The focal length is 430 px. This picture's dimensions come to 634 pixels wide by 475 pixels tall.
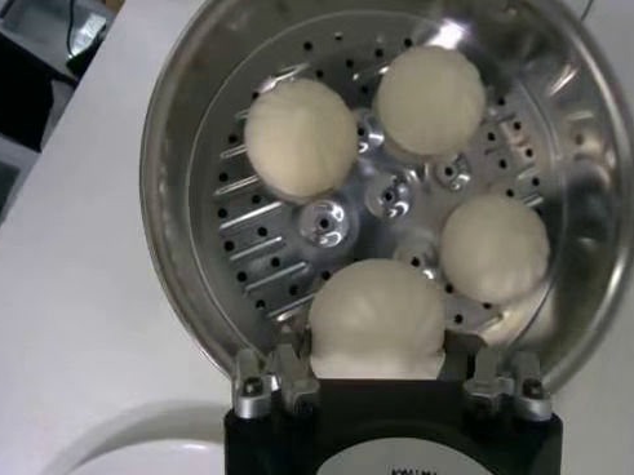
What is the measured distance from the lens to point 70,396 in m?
0.425

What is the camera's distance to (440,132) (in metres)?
0.288

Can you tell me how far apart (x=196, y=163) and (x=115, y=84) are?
237 mm

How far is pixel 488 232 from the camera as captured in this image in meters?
0.271

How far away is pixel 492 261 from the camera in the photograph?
0.267 m

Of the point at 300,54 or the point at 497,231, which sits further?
the point at 300,54

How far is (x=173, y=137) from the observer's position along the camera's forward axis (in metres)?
0.255

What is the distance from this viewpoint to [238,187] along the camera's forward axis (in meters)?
0.303

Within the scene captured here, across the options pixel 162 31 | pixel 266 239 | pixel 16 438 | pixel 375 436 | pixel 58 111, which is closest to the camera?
pixel 375 436

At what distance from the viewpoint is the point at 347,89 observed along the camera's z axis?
315 millimetres

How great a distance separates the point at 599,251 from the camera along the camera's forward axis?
10.29 inches

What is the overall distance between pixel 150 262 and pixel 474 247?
318mm

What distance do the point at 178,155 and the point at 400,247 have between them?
16.0cm

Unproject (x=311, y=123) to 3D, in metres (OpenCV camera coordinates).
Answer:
(-0.003, -0.070, 0.266)

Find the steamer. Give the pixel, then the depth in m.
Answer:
[174, 155], 0.262 m

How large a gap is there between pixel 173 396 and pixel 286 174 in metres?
0.275

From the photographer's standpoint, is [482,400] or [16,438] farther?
[16,438]

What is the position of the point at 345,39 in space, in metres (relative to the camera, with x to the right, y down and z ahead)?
(0.022, -0.147, 0.318)
